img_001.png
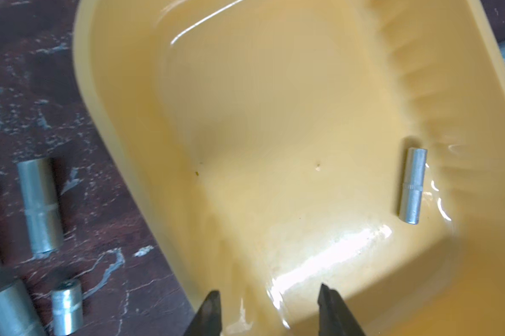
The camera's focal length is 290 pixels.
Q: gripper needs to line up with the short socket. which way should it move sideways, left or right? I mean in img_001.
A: Left.
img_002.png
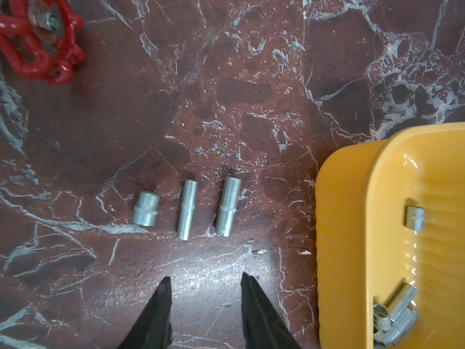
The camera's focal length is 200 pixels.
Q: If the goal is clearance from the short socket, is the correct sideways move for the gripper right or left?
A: Right.
